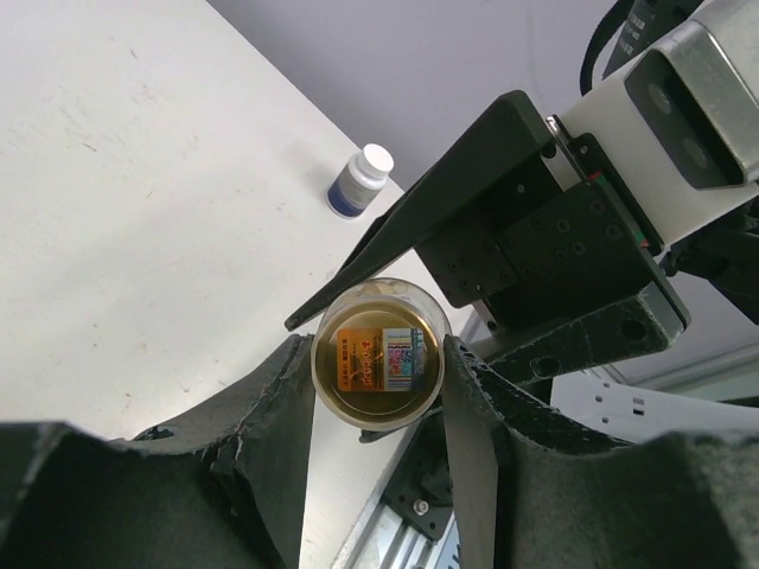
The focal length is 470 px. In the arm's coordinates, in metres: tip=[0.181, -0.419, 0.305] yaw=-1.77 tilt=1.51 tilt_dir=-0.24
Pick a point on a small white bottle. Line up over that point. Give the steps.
Small white bottle: at (362, 178)
Going straight down, the gripper lands at: (380, 345)
Gap right in the image ≈ 0.091 m, ignoring height (the point only appears left of the landing spot because of the viewpoint)
Gap up in the image ≈ 0.329 m
Image right, in the arm's axes = (cos(yaw), sin(yaw)) = (cos(-1.77), sin(-1.77)) = (-0.198, -0.980)
Image up, in the arm's axes = (-sin(yaw), cos(yaw)) = (0.980, -0.198)
Move = gap right * image right + gap up * image up = 0.091 * (-0.198, -0.980) + 0.329 * (0.980, -0.198) = (0.304, -0.154) m
Goal = tip + move = (0.181, -0.419) + (0.304, -0.154) = (0.485, -0.573) m
Distance to move = sqrt(0.304^2 + (-0.154)^2) = 0.341 m
Already lined up (within 0.02 m)? 0.341 >= 0.02, so no
